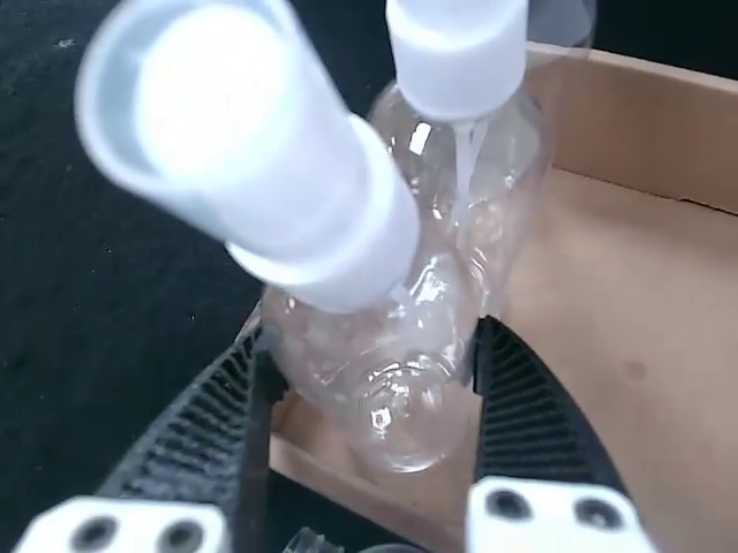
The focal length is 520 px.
The picture puts the spot at pixel (558, 492) at a depth of 7.7 centimeters.
The picture puts the spot at pixel (62, 407) at a depth of 18.8 centimeters.
The picture puts the spot at pixel (218, 257) at a depth of 20.9 centimeters.
The picture puts the spot at pixel (554, 252) at a depth of 19.3 centimeters.
The picture puts the spot at pixel (378, 25) at a depth of 25.8 centimeters.
